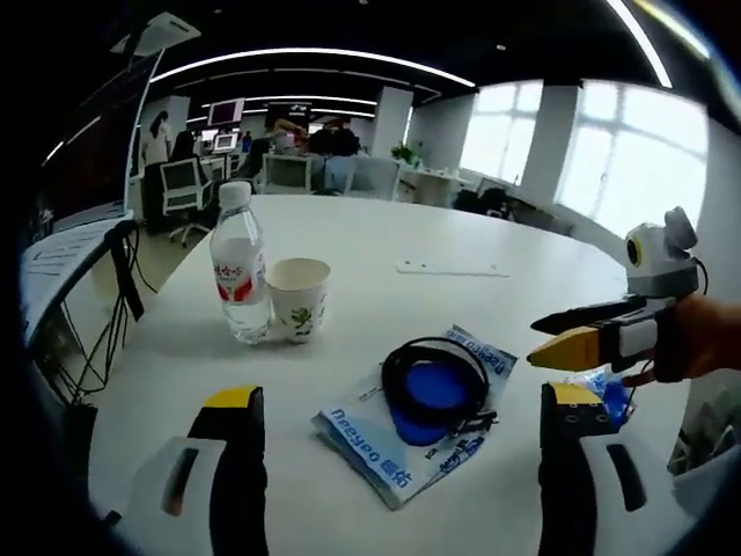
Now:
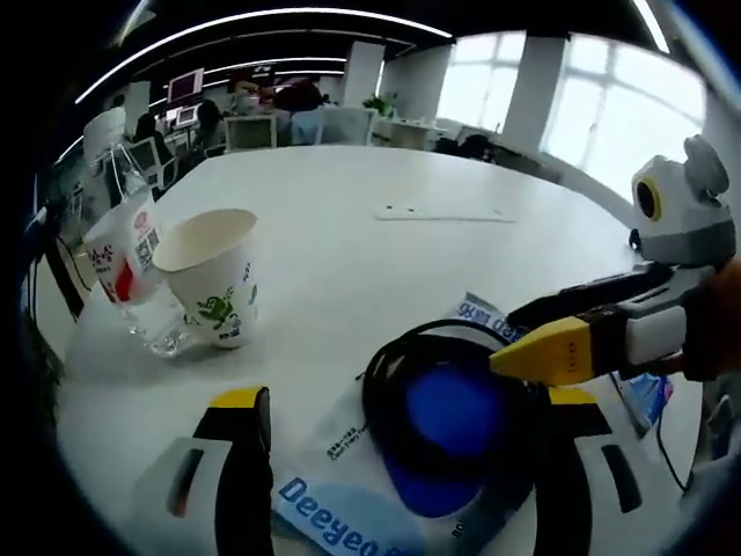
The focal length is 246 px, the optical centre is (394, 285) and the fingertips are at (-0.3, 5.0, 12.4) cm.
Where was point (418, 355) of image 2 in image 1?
[413, 356]
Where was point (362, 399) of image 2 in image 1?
[381, 374]
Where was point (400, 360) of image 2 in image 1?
[401, 358]
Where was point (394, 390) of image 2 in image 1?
[399, 372]
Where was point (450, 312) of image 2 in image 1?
[441, 333]
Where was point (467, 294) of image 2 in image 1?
[453, 325]
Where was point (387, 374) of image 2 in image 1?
[395, 363]
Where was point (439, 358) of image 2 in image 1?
[429, 356]
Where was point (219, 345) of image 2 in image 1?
[292, 340]
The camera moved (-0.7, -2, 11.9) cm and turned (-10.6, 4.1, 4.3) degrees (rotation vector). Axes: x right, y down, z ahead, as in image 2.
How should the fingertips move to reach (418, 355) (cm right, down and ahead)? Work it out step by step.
Same point in image 1: (413, 356)
Lens distortion: small
Without the rotation = (413, 356) rotated by (10.6, -4.1, -4.3) degrees = (398, 308)
Disparity in y = 308 − 355 = -47 px
Pixels from centre = 308 − 285 = 23 px
Depth = (focal length × move down − pixels from centre × move ahead) ÷ disparity = (246 × (-2) − 23 × 11.9) ÷ (-47) = (-492 − 273.7) ÷ (-47) = -765.7 ÷ (-47) = 16.3 cm
Right of the camera = (x − centre x) × depth ÷ focal length = (418 − 394) × 16.3 ÷ 246 = 1.6 cm
Down from the camera = (y − centre y) × depth ÷ focal length = (355 − 285) × 16.3 ÷ 246 = 4.6 cm
From the fingertips = (right, down, depth) − fingertips = (1.6, 4.6, 16.3) − (-0.3, 5.0, 12.4) = (1.9, -0.4, 3.9) cm
Between the fingers? no
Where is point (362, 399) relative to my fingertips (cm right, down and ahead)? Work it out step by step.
Same point in image 1: (381, 374)
Lens distortion: small
Without the rotation = (381, 374) rotated by (10.6, -4.1, -4.3) degrees = (369, 327)
Disparity in y = 327 − 399 = -72 px
Pixels from centre = 327 − 285 = 42 px
Depth = (focal length × move down − pixels from centre × move ahead) ÷ disparity = (246 × (-2) − 42 × 11.9) ÷ (-72) = (-492 − 499.8) ÷ (-72) = -991.8 ÷ (-72) = 13.8 cm
Right of the camera ≈ -1.9 cm
Down from the camera ≈ 6.9 cm
From the fingertips = (right, down, depth) − fingertips = (-1.9, 6.9, 13.8) − (-0.3, 5.0, 12.4) = (-1.6, 1.9, 1.4) cm
Between the fingers? no
